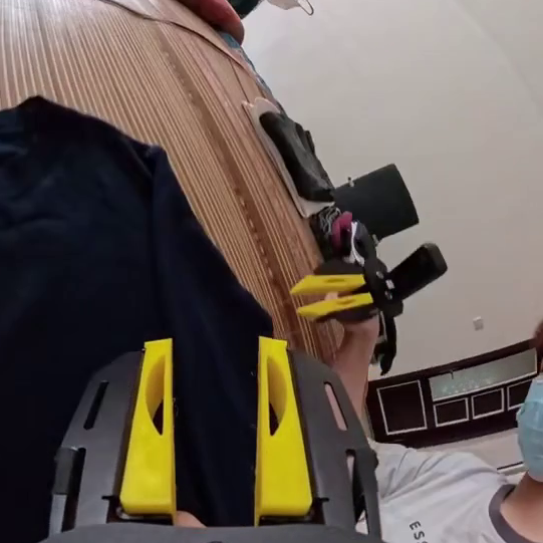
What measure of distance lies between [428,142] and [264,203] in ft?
9.909

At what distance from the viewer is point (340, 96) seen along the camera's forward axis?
117.21 inches

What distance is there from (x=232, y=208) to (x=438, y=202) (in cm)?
304.3

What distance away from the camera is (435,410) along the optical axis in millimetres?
3045

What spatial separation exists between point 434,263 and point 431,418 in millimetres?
3730

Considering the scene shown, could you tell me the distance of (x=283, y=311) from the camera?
21.83 inches

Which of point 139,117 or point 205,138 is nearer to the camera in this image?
point 139,117

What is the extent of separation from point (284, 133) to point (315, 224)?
0.932 ft

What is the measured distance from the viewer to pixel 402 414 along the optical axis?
10.459 ft

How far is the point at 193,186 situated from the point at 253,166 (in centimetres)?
23.9

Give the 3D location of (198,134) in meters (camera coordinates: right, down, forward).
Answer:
(-0.134, -0.282, 0.540)

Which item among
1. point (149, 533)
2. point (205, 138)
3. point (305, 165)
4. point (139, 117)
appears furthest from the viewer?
point (305, 165)

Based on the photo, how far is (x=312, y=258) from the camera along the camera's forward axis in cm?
75.2

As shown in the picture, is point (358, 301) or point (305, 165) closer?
point (358, 301)

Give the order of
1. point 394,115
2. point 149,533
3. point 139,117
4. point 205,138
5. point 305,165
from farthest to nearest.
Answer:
point 394,115 > point 305,165 > point 205,138 > point 139,117 > point 149,533

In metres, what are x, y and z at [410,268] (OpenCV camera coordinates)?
(0.206, -0.012, 0.406)

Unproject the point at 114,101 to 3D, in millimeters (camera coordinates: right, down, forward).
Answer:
(-220, -279, 362)

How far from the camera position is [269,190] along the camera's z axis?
0.668 m

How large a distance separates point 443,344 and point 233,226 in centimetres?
337.4

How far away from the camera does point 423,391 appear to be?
3.084 metres

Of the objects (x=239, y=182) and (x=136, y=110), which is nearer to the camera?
(x=136, y=110)

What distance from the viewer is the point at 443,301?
296.5 centimetres

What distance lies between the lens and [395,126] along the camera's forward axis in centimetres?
284.4
